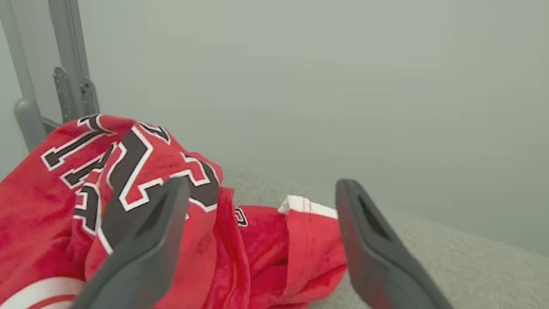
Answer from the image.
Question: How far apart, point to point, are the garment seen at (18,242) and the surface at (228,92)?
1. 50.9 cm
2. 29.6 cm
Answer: 1. 50.9 cm

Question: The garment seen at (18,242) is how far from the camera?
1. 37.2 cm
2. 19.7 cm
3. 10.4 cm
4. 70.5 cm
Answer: 2. 19.7 cm

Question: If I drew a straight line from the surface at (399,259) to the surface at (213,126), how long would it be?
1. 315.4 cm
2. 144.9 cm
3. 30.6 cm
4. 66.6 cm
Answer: 4. 66.6 cm

